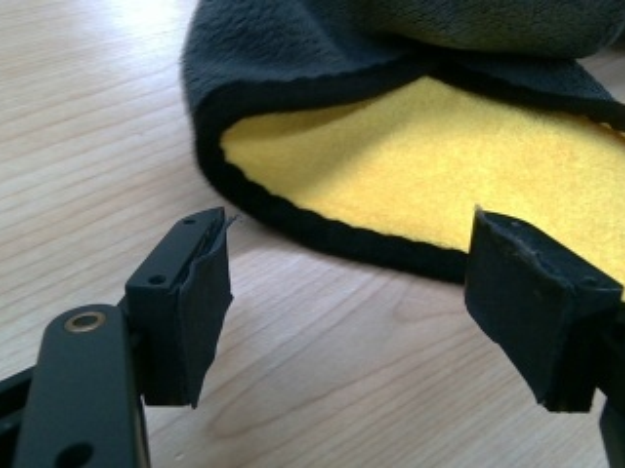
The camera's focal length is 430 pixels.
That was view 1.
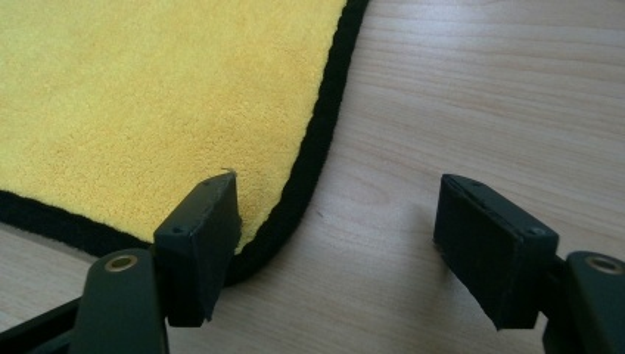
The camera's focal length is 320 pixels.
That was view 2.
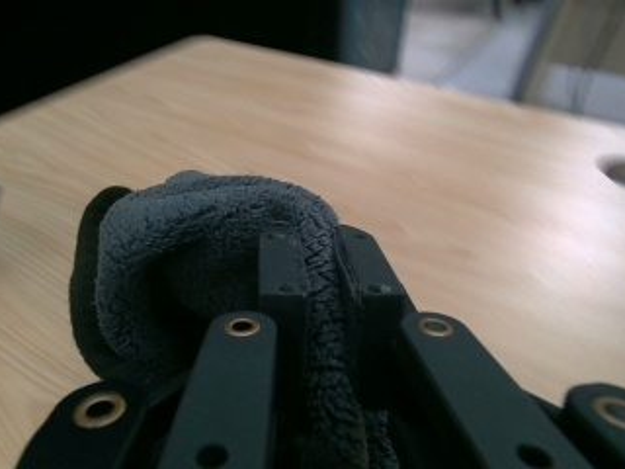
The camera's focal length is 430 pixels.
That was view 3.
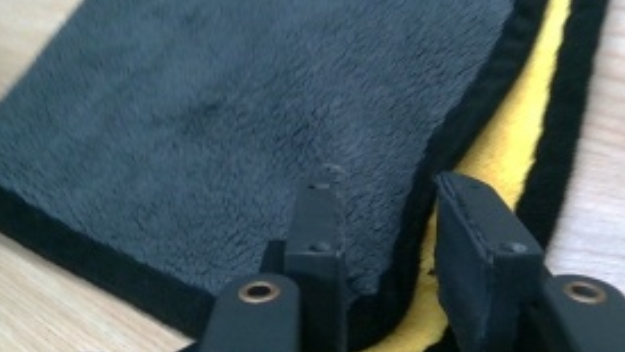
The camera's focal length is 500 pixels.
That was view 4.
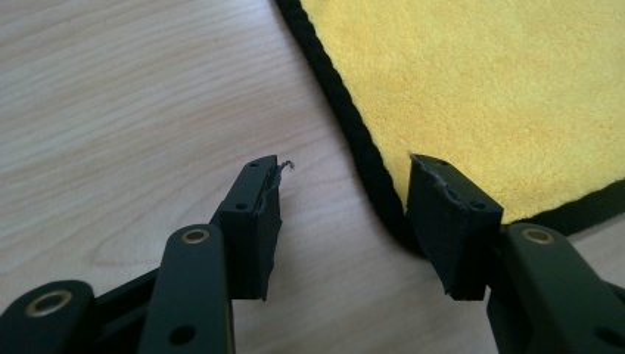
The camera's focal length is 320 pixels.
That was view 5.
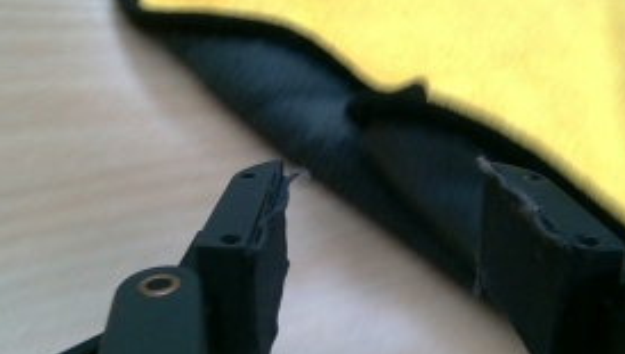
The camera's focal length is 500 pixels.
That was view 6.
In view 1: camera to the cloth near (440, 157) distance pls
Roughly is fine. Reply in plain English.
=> The cloth near (440, 157) appears at a camera distance of 14 cm.
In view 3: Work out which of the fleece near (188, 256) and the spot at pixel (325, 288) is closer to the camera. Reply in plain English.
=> Comparing how far the fleece near (188, 256) and the spot at pixel (325, 288) are from the camera, the nearer is the spot at pixel (325, 288).
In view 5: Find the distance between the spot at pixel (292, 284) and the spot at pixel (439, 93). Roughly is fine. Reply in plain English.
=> distance from the spot at pixel (292, 284) to the spot at pixel (439, 93) is roughly 10 cm
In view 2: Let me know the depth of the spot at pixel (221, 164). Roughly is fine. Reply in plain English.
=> The spot at pixel (221, 164) sits 14 cm from the camera.
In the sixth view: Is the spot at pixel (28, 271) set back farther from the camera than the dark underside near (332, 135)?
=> No.
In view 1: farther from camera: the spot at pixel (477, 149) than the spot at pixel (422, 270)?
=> Yes.
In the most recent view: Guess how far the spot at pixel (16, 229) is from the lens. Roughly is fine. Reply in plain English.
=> Along the camera's viewing axis, the spot at pixel (16, 229) is 15 cm out.
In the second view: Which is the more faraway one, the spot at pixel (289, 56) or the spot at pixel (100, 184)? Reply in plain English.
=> Of the spot at pixel (289, 56) and the spot at pixel (100, 184), the one with the larger depth is the spot at pixel (289, 56).
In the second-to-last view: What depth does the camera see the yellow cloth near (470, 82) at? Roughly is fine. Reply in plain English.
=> The distance between the camera and the yellow cloth near (470, 82) comes out to 13 cm.
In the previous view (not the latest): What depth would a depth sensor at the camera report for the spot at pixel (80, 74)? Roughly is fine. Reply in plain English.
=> The depth of the spot at pixel (80, 74) is 14 cm.
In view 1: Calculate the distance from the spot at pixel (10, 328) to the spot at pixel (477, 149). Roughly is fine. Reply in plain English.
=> The actual distance between the spot at pixel (10, 328) and the spot at pixel (477, 149) is close to 15 cm.
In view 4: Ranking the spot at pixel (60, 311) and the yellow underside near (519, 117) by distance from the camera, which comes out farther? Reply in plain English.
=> Of the spot at pixel (60, 311) and the yellow underside near (519, 117), the more distant from the viewpoint is the spot at pixel (60, 311).
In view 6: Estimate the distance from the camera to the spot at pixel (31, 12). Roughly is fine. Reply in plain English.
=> Along the camera's viewing axis, the spot at pixel (31, 12) is 20 cm out.
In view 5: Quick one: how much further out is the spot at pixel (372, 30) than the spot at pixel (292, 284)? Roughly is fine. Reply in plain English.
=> The spot at pixel (372, 30) sits deeper in the scene than the spot at pixel (292, 284), by 4 cm.
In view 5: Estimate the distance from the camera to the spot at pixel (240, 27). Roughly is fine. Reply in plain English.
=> The distance from the camera to the spot at pixel (240, 27) is 15 cm.
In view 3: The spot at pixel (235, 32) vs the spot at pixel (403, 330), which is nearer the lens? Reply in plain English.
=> Of the spot at pixel (235, 32) and the spot at pixel (403, 330), the camera is closer to the spot at pixel (403, 330).
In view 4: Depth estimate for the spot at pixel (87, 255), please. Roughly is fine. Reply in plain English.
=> The estimated depth of the spot at pixel (87, 255) from the camera is 16 cm.
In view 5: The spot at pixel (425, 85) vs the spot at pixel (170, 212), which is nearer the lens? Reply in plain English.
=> Between the spot at pixel (425, 85) and the spot at pixel (170, 212), the lens is nearest to the spot at pixel (170, 212).
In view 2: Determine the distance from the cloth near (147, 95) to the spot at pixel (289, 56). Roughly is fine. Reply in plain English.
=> distance from the cloth near (147, 95) to the spot at pixel (289, 56) is roughly 7 cm
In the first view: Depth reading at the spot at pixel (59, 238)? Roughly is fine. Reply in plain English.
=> The depth at the spot at pixel (59, 238) is 13 cm.
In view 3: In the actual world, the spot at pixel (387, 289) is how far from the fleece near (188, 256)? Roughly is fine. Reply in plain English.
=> The spot at pixel (387, 289) and the fleece near (188, 256) are 6 cm apart.
